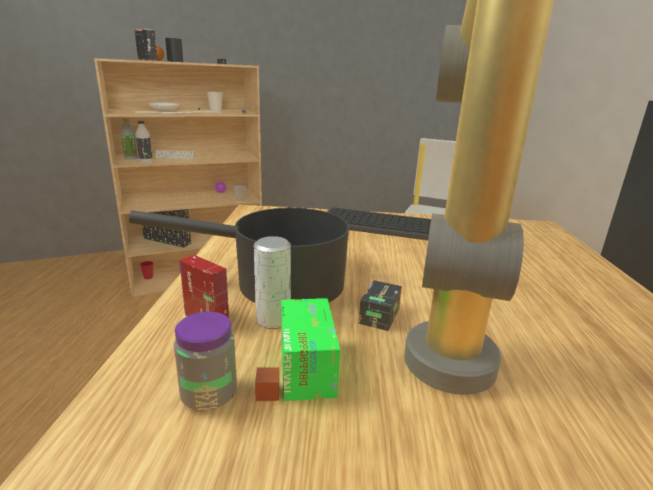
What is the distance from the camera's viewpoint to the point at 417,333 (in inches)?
22.96

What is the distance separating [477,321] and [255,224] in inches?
17.80

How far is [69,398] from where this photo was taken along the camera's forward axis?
1588mm

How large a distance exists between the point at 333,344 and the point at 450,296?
0.152 m

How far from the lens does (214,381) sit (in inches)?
18.34

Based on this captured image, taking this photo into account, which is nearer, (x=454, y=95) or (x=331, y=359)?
(x=331, y=359)

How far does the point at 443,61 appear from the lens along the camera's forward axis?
521 mm

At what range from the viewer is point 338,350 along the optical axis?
1.584ft

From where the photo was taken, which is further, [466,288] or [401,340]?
[401,340]

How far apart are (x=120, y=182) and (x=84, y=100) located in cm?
58.8

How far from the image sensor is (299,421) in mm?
475

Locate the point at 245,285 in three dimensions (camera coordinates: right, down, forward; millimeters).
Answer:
(-138, 69, 714)

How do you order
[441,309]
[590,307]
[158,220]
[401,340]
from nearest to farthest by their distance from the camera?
[441,309], [401,340], [158,220], [590,307]

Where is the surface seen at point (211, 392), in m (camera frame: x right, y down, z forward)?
(-0.128, 0.166, 0.470)

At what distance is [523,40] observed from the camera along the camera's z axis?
0.401 m

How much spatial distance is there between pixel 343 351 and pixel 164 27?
2580mm

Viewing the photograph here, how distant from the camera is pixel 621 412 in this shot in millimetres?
506
